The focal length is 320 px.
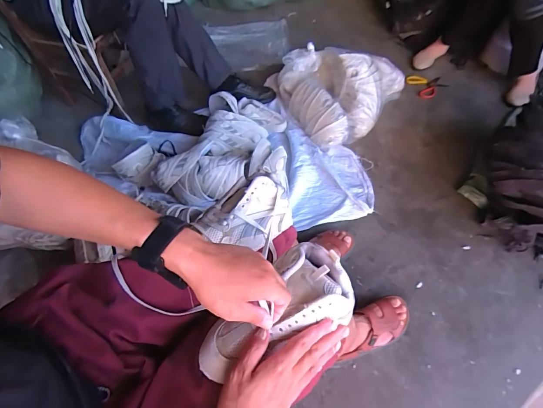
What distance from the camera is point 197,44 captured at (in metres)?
1.12

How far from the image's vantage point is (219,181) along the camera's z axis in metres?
0.93

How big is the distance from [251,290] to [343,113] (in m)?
0.88

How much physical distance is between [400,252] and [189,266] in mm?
796

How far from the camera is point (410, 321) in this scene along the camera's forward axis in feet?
2.78

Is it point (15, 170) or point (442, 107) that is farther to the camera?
point (442, 107)

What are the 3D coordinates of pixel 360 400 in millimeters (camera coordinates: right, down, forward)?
(210, 466, 753)

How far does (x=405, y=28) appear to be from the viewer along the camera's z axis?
1429 mm

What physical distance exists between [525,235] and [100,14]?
1.33 m

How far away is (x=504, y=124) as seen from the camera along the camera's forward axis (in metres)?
1.10

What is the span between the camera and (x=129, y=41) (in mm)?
913

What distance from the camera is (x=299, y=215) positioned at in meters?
1.03

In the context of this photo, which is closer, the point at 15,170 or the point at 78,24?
the point at 15,170

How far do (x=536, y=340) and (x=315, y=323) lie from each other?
79.6cm

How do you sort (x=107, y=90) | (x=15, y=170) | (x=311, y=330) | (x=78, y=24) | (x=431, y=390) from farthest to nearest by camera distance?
(x=107, y=90)
(x=78, y=24)
(x=431, y=390)
(x=311, y=330)
(x=15, y=170)

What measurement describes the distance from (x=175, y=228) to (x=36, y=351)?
0.22 meters

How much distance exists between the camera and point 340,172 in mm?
1105

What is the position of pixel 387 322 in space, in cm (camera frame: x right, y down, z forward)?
(28.9, 29.4, 79.0)

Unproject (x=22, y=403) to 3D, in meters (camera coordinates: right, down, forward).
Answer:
(-0.236, 0.189, 0.301)

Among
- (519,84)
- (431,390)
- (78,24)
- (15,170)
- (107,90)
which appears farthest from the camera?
(519,84)

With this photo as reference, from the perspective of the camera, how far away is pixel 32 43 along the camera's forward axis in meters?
1.01

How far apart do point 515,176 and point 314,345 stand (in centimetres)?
77.8

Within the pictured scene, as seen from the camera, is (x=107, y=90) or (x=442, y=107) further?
(x=442, y=107)
